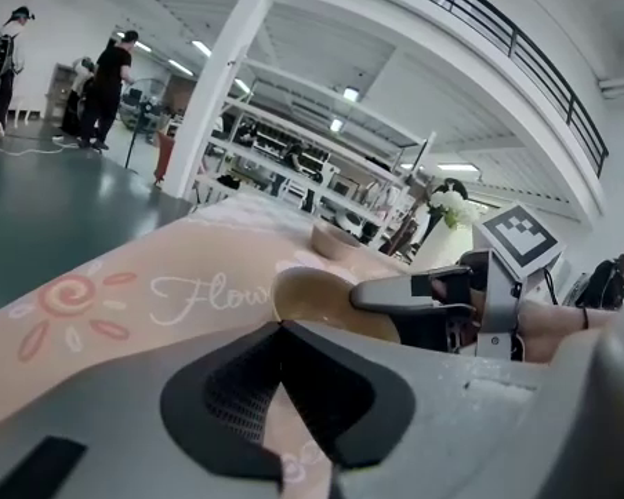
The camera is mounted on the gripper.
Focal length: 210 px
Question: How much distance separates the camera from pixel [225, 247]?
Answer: About 28.7 centimetres.

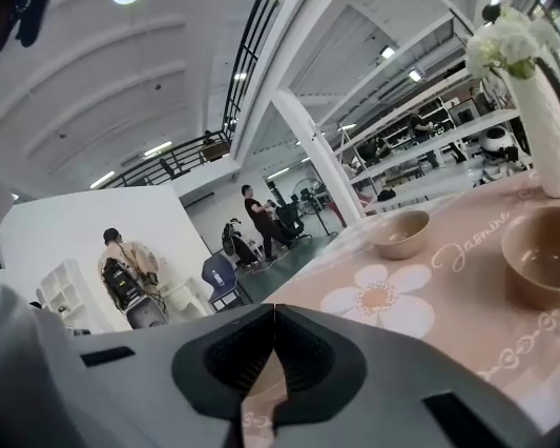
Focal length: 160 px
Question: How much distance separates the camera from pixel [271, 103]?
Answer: About 213.7 centimetres.

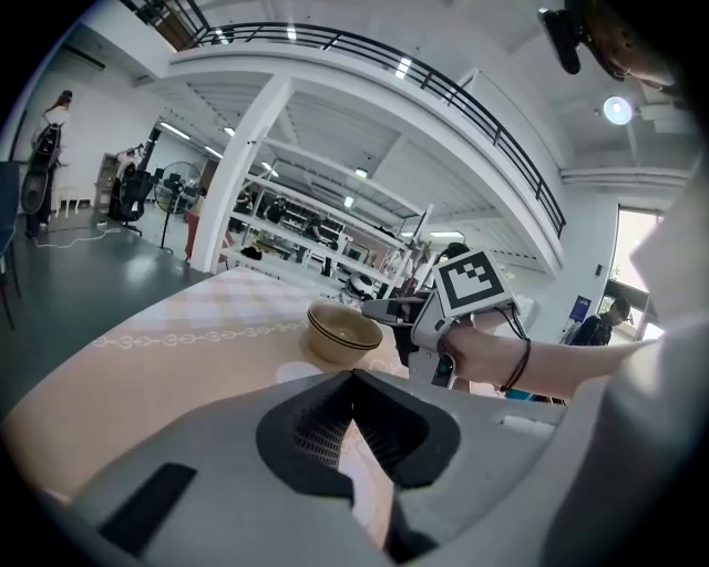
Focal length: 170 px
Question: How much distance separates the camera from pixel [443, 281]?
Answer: About 16.2 centimetres.

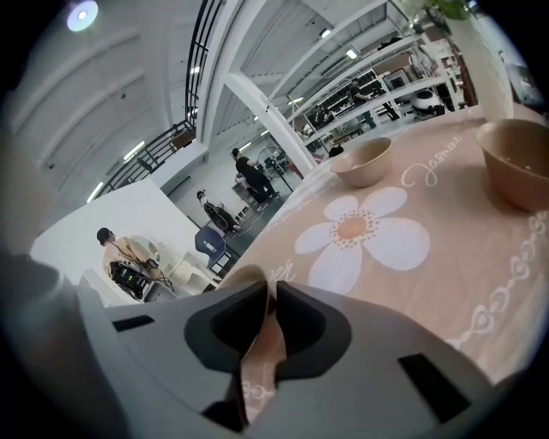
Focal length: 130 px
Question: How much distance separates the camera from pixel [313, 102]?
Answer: About 129.0 centimetres.

